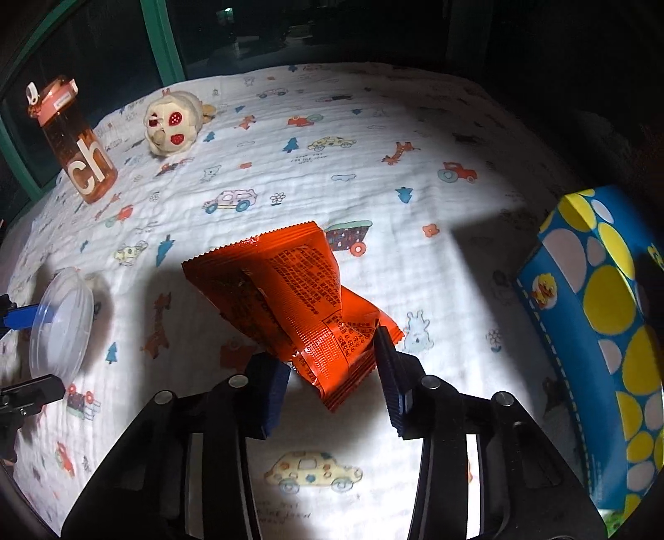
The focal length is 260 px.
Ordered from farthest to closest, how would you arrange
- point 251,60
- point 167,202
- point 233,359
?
point 251,60, point 167,202, point 233,359

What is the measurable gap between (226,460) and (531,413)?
167mm

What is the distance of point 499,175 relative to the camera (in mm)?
220

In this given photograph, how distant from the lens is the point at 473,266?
16.4cm

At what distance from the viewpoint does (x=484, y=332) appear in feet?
0.453

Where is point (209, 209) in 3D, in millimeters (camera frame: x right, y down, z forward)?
(-113, -53, 209)

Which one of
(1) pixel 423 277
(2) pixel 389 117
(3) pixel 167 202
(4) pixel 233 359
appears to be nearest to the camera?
(4) pixel 233 359

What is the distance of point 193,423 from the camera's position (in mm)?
62

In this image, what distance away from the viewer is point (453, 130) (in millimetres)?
272

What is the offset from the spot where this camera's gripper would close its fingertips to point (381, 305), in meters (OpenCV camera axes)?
(0.028, -0.014, 0.024)

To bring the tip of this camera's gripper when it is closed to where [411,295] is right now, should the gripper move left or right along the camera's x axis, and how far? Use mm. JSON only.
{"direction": "right", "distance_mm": 48}

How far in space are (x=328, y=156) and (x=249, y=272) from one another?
0.173 meters

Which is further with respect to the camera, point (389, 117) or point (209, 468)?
point (389, 117)

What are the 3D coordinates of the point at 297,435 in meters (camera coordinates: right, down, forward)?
(-0.020, 0.090, 0.116)

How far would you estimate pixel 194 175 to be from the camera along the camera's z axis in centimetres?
24.2

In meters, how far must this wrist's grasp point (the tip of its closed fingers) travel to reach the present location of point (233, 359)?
0.066

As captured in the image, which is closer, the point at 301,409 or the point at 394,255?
the point at 301,409

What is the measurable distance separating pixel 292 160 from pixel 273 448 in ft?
0.796

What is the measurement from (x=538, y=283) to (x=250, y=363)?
170mm

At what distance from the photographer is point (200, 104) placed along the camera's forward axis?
271 mm

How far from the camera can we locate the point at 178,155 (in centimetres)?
27.3

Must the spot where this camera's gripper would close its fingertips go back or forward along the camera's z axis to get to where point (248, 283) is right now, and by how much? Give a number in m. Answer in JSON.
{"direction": "back", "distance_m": 0.020}

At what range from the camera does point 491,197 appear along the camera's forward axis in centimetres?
20.2

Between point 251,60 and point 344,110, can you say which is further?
point 251,60

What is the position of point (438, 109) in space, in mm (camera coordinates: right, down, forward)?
(157, -239, 309)

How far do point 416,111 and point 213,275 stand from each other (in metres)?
0.341

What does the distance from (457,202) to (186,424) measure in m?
0.233
